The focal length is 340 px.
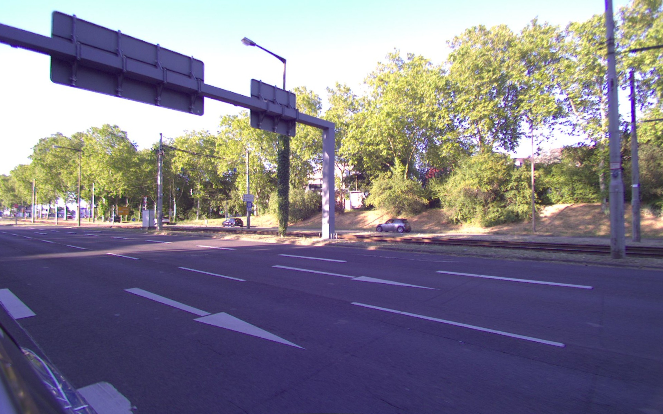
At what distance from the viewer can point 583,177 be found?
34.5 metres

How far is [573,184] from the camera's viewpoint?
3505 cm

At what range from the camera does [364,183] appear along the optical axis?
178ft

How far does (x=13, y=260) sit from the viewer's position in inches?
413

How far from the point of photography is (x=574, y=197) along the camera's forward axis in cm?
3525

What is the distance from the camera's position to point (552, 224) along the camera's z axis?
102 feet

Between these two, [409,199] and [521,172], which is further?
[409,199]

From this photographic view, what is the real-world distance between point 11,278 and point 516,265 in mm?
11472

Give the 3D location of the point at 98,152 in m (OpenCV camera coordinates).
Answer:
(-44.77, -10.19, 67.65)

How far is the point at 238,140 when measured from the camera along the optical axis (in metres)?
60.5

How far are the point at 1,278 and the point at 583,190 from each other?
43054 millimetres

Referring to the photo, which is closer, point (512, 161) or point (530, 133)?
point (512, 161)

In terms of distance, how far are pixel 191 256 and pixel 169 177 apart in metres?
76.3

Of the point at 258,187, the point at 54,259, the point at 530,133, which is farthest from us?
the point at 258,187

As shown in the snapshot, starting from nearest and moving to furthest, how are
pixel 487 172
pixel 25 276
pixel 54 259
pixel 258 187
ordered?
pixel 25 276 < pixel 54 259 < pixel 487 172 < pixel 258 187

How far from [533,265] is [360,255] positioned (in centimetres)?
460

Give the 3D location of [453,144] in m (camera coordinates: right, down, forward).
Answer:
(16.04, -7.48, 43.42)

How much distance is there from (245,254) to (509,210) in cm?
3078

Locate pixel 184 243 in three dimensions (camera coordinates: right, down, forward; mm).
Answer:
(-6562, 1685, 15912)

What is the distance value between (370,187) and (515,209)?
22571 millimetres

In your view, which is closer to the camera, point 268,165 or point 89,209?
point 268,165

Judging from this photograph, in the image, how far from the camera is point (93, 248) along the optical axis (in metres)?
14.0

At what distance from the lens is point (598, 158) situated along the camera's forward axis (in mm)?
31148
